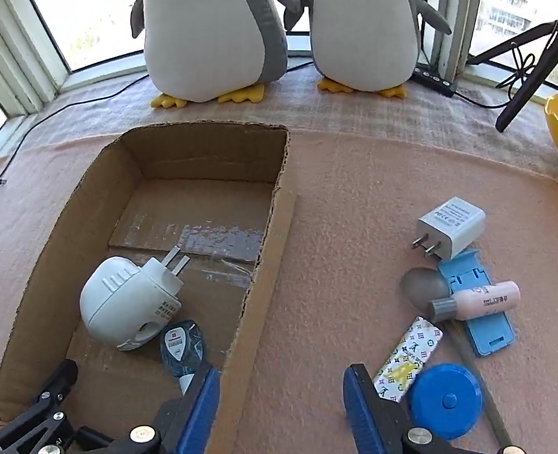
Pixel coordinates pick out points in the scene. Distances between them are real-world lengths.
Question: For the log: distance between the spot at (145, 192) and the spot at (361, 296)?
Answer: ~21.5 centimetres

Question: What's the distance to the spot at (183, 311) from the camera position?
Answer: ~22.3 centimetres

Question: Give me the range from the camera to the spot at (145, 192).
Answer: ~29.6 centimetres

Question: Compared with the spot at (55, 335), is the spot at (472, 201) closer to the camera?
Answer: no

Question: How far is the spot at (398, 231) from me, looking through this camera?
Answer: ~24.7 centimetres

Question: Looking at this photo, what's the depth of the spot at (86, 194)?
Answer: ~24.3 centimetres

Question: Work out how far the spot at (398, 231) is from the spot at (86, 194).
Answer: ~25.6 centimetres

